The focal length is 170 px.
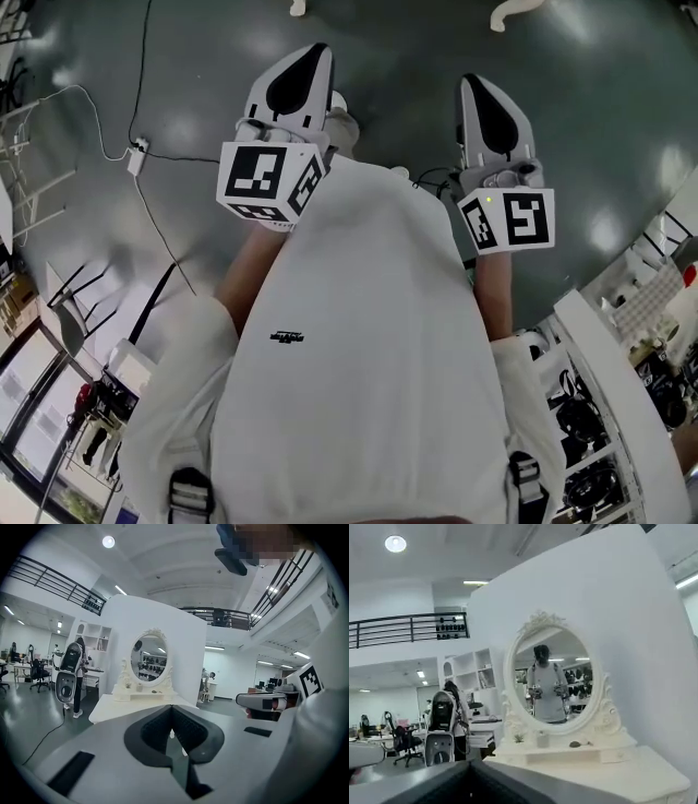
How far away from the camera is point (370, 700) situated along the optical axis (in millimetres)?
3677

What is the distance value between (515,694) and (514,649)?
27.0cm

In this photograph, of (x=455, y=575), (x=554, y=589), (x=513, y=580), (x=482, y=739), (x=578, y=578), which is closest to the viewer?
(x=578, y=578)

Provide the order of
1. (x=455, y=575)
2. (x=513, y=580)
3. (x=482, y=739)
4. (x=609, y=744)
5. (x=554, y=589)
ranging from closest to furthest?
(x=609, y=744) → (x=554, y=589) → (x=482, y=739) → (x=513, y=580) → (x=455, y=575)

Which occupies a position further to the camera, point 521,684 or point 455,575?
point 455,575

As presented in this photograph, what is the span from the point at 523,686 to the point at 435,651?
3526mm

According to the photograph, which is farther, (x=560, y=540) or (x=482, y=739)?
(x=560, y=540)

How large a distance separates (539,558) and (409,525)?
3885 millimetres

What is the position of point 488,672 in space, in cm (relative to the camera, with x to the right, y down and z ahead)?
(-51.3, 12.0, 242.6)

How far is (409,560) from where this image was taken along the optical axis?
348.8 cm

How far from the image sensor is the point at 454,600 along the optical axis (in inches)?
188.69

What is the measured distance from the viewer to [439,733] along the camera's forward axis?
1501mm

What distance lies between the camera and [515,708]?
0.977 m

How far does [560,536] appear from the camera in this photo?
5.045 meters

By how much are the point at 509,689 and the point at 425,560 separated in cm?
495.4

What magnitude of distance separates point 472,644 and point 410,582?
9.130 ft

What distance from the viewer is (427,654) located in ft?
11.959

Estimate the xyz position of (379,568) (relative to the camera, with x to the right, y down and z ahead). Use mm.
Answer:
(-3698, -2795, 3102)

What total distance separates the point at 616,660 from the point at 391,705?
5679 millimetres

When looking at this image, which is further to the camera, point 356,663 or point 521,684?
point 356,663

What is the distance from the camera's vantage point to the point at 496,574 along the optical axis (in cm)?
527.6

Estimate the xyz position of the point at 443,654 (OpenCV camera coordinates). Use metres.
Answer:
(-1.974, -0.259, 3.805)

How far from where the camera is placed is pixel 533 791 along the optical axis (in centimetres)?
6.7
